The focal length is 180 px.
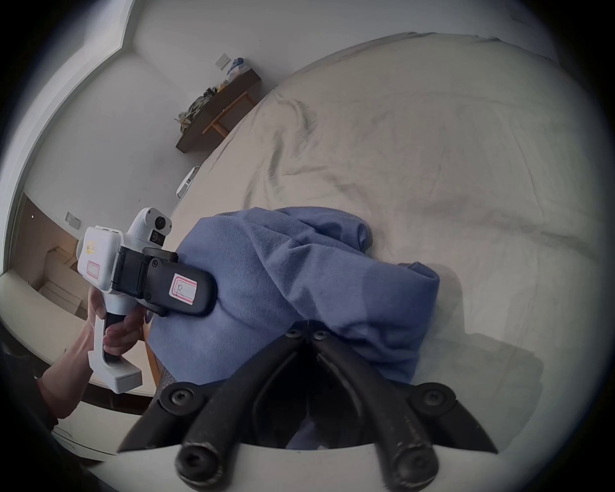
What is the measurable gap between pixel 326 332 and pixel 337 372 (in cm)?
2.6

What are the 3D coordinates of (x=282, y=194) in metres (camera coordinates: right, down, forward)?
(-0.027, -0.056, 0.189)

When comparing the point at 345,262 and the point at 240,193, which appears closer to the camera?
the point at 345,262

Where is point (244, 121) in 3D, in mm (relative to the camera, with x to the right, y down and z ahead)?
(-280, -561, 661)

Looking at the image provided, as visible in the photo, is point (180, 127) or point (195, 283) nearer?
point (195, 283)

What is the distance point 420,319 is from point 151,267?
20.0 cm

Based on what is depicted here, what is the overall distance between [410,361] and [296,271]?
0.259 feet

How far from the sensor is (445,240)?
8.6cm

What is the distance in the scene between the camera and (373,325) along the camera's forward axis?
3.09 inches

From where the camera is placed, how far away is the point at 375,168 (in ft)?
0.452

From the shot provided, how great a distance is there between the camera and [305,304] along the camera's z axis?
0.099 m

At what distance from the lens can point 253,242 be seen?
11.0 cm

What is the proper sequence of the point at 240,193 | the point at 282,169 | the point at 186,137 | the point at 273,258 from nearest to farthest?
the point at 273,258 → the point at 282,169 → the point at 240,193 → the point at 186,137

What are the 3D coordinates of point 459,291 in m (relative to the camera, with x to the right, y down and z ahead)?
(0.080, 0.024, 0.071)

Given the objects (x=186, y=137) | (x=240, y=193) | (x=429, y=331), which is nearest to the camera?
(x=429, y=331)

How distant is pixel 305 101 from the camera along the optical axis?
1.101ft

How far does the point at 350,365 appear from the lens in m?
0.063

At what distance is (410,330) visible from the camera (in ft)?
0.238

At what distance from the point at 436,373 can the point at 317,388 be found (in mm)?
62

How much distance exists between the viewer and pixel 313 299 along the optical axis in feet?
0.319

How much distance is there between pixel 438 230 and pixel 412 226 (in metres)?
0.017

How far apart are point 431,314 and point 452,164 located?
111 mm
